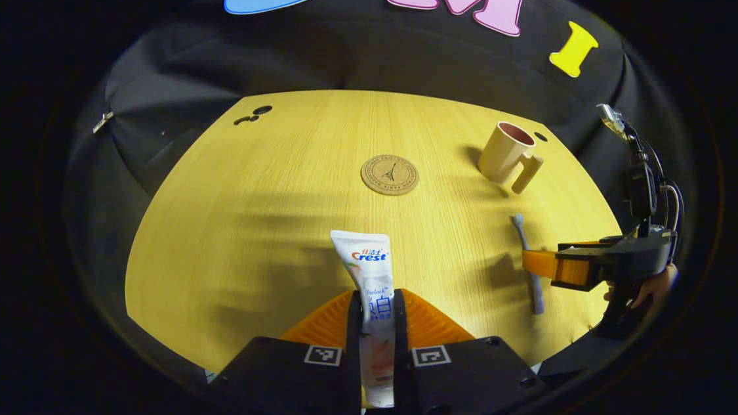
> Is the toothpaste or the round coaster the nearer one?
It looks like the toothpaste is nearer.
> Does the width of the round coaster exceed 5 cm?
Yes
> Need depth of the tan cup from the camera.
Roughly 28.5 cm from the viewpoint.
